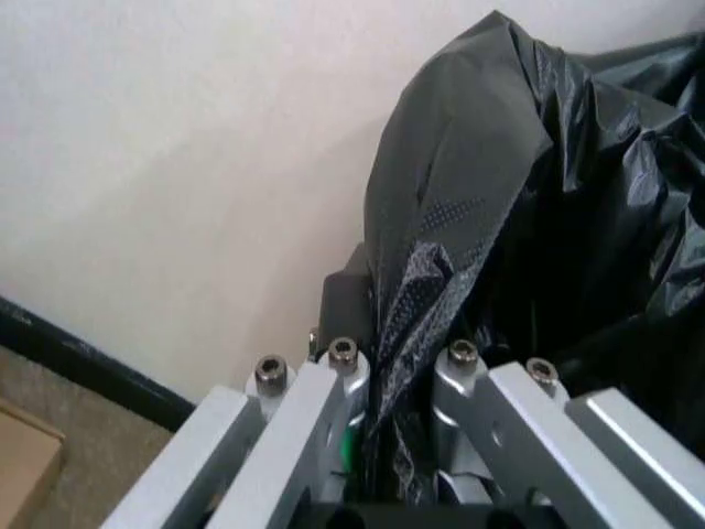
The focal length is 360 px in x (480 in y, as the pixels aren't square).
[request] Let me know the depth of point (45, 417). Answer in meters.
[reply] 0.39 meters
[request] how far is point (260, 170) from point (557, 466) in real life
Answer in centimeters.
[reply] 29 centimeters
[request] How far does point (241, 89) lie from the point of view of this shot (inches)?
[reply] 11 inches
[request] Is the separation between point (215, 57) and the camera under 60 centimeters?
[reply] Yes
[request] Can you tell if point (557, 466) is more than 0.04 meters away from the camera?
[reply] Yes
